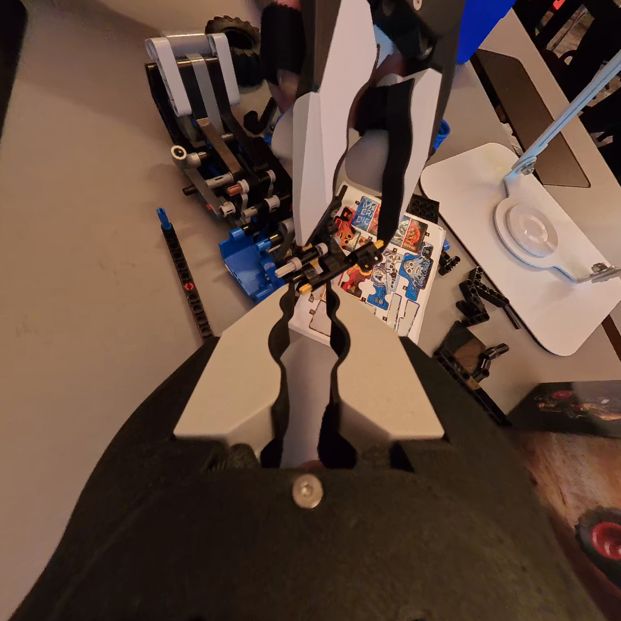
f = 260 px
camera-to-spot at pixel (129, 173) distance ... 0.193 m
the spot at pixel (5, 276) depth estimate ... 0.153 m
the spot at pixel (401, 456) depth (from camera) ... 0.062 m
camera depth of the spot at pixel (561, 35) ... 1.709 m
true distance the spot at pixel (129, 173) to the spot at pixel (374, 357) ... 0.222 m
viewer distance to the spot at pixel (374, 357) ... 0.086 m
camera-to-spot at pixel (592, 564) distance ... 0.161 m
